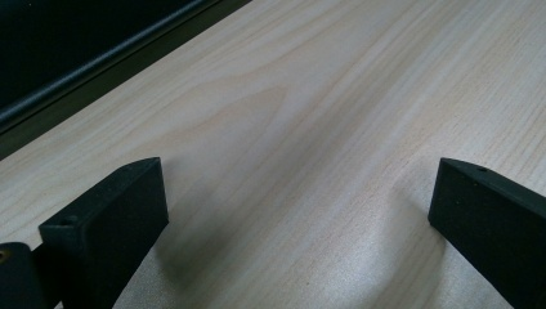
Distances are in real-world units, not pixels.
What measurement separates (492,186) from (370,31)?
136mm

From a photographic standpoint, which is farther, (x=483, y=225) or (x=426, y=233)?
(x=426, y=233)

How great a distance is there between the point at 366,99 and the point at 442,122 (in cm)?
4.1

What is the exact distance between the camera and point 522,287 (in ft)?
0.221

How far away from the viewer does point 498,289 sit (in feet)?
0.240

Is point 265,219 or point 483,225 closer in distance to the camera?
point 483,225

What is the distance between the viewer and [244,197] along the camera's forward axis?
13.2 cm

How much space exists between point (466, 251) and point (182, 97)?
0.149m

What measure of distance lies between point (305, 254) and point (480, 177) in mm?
72

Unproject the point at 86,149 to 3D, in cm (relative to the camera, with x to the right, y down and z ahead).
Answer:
(-9.8, -0.2, 14.7)

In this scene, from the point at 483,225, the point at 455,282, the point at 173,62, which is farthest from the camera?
the point at 173,62

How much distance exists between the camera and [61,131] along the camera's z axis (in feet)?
0.504

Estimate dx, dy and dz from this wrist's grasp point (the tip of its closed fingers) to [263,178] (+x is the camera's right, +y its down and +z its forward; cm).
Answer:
(-1.5, 0.5, 2.4)

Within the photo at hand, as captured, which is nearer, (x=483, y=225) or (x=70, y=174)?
(x=483, y=225)

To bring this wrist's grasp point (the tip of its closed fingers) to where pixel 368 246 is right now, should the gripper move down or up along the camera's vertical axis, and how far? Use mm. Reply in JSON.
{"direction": "down", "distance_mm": 33}

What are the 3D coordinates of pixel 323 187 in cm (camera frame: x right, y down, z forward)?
(2.5, 1.6, 13.2)

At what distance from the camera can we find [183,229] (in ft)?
0.367

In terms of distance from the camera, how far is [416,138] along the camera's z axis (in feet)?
0.464

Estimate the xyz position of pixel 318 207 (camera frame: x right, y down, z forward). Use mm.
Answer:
(22, 25, 128)

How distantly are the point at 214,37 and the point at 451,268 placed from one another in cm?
17.8

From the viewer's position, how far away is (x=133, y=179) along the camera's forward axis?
0.079 m

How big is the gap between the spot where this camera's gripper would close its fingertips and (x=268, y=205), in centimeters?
2.8

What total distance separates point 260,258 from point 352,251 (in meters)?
0.039

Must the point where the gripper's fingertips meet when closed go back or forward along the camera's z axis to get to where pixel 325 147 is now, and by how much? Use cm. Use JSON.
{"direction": "forward", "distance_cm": 2.9}

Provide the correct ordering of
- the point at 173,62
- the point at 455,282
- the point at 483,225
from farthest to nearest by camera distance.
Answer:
the point at 173,62
the point at 455,282
the point at 483,225

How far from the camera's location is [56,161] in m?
0.145

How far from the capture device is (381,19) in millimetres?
181
